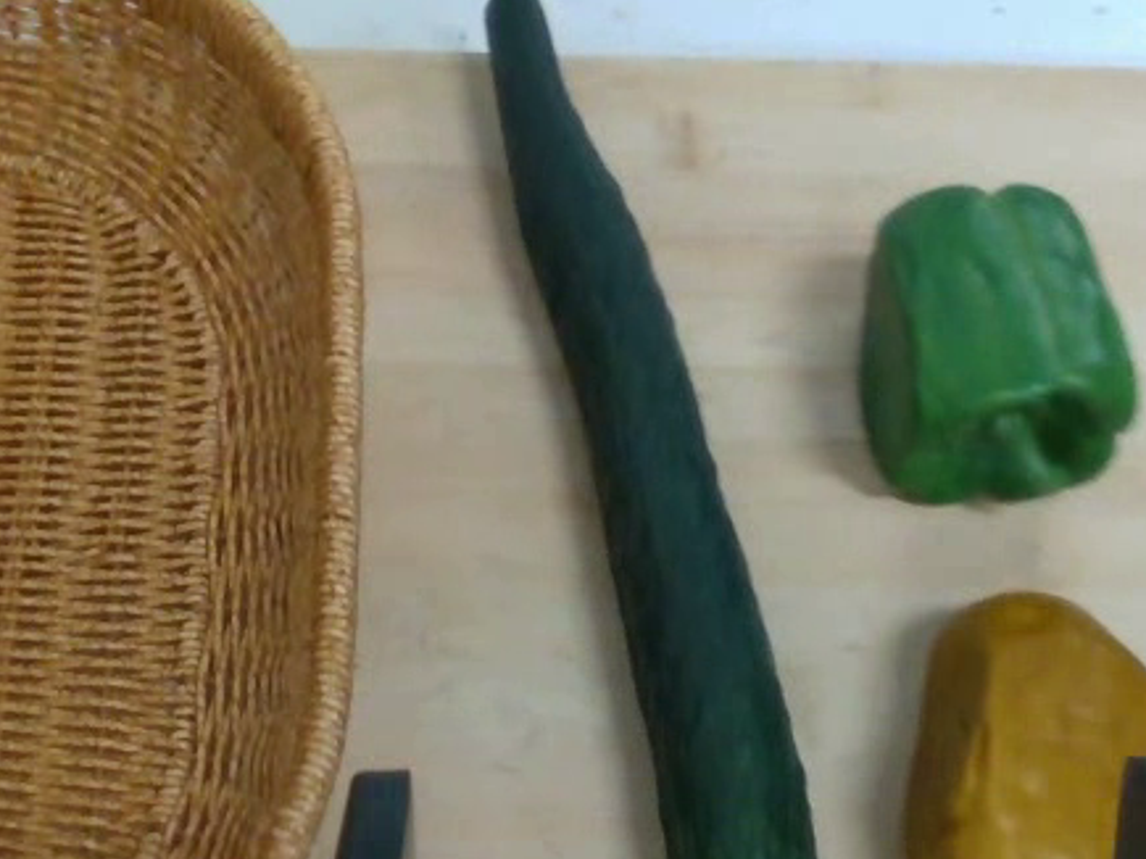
**Question:** Hit the wicker basket located at (82, 201) sideways toward the nearest side edge of the frame. Which way is that, left or right?
**Answer:** left

**Question:** Suppose an object were set at the exact midpoint of the cucumber located at (702, 667) and the green bell pepper located at (994, 372). Would it show up left of the cucumber located at (702, 667) in the image?
**Answer:** no

**Question:** To carry the cucumber located at (702, 667) over to the green bell pepper located at (994, 372), should the arm head toward the left side of the frame?
**Answer:** no

**Question:** To put the board located at (760, 169) at the image centre by turning the camera, should the camera turn left or right?
**Answer:** right

**Question:** Pulling a blind down over this picture from the top, which disappears first: the cucumber located at (702, 667) or the green bell pepper located at (994, 372)?
**Answer:** the green bell pepper

